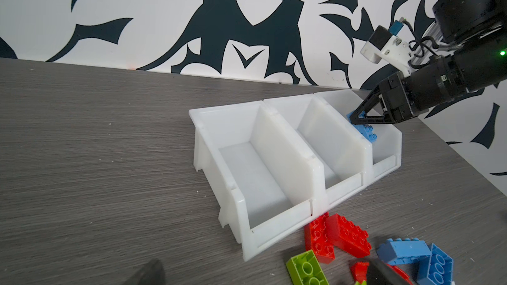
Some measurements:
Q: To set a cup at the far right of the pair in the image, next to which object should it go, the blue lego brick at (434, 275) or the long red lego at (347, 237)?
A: the blue lego brick
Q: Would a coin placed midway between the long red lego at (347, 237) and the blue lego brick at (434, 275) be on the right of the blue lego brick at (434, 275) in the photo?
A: no
